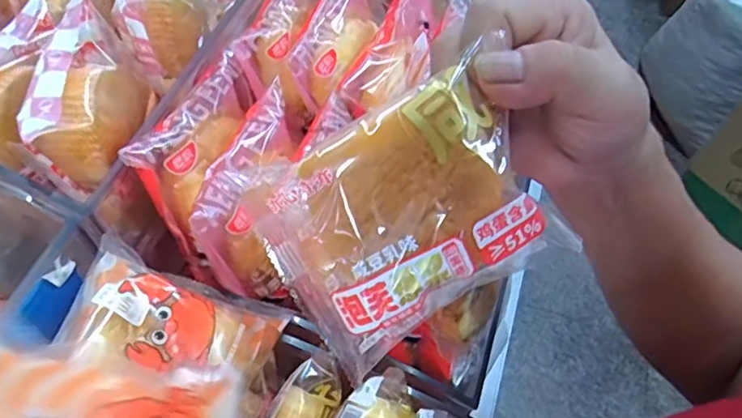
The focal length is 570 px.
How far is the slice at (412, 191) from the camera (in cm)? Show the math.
Edges: (279, 272), (508, 134)
True span ≈ 10.5 cm
Apparent span = √((508 - 279)² + (272 - 134)²) = 267 px
Distance from the camera = focal length × true span / apparent span = 570 × 10.5 / 267 = 22.4 cm
